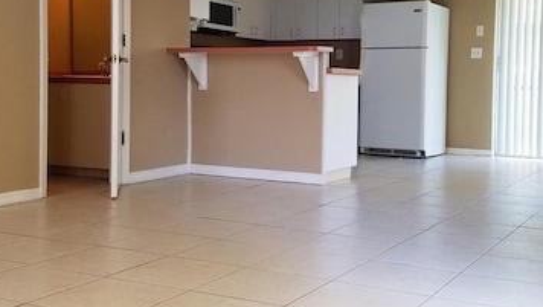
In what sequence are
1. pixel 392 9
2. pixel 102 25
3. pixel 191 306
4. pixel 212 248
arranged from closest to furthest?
pixel 191 306
pixel 212 248
pixel 102 25
pixel 392 9

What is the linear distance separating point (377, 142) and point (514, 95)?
1.63 meters

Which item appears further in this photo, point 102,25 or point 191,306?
point 102,25

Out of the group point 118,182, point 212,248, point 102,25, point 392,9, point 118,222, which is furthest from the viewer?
point 392,9

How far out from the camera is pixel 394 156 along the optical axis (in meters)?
7.51

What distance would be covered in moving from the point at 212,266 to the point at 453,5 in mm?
5840

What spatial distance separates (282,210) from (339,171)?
57.7 inches

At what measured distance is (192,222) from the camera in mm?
3762

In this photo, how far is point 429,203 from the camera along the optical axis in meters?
4.40

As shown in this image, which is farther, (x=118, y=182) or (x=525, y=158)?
(x=525, y=158)

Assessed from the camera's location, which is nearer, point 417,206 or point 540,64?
point 417,206

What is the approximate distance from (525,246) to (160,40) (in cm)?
340

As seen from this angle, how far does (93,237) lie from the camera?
3.39 meters

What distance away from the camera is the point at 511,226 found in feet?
12.0

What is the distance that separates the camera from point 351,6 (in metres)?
7.93

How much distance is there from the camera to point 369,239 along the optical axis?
3364mm

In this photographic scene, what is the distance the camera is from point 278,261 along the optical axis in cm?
293

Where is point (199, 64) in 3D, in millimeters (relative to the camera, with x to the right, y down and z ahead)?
(-603, -741, 5630)

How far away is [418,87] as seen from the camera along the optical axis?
287 inches

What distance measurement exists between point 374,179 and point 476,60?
9.40ft

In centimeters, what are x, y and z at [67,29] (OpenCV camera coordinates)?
(-193, -117, 643)

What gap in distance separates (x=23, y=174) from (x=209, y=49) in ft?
5.92

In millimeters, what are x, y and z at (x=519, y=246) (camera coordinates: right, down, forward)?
(1183, 443, 3196)
